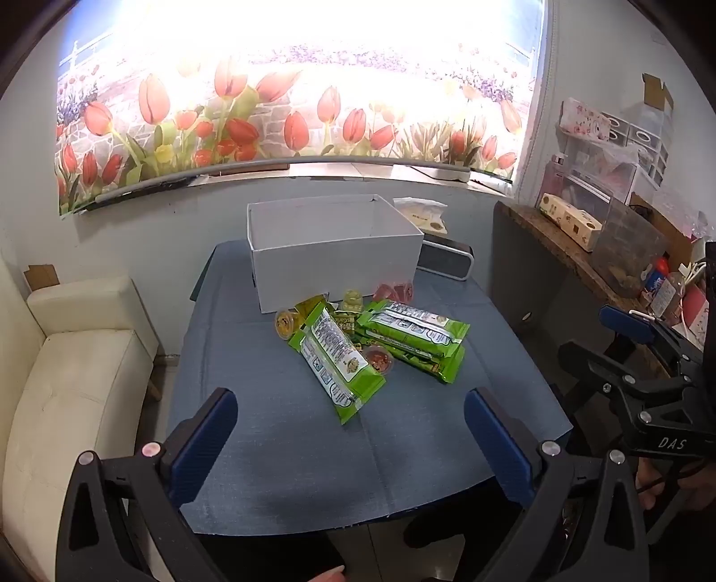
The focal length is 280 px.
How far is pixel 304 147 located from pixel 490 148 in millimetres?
592

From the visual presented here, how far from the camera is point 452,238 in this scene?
33.70 inches

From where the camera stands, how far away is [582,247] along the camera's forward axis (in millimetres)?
583

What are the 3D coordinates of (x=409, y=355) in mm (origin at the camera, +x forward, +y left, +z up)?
(378, -78, -65)

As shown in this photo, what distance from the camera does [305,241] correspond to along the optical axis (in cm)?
59.8

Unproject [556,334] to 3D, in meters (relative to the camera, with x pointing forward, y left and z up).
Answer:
(1.227, -1.135, -0.142)

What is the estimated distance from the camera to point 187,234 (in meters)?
0.66

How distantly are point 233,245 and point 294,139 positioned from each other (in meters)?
0.29

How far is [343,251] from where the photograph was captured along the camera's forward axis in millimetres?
418

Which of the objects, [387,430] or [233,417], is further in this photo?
[387,430]

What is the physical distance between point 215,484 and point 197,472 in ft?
0.78

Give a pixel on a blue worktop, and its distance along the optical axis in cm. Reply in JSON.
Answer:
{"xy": [403, 470], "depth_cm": 27.2}

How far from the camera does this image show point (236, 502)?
221 mm

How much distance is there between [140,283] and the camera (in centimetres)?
71.2

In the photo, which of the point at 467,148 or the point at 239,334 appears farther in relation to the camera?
the point at 467,148

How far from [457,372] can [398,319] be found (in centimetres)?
12.1

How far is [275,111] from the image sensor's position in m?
0.50

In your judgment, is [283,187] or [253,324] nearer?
[253,324]
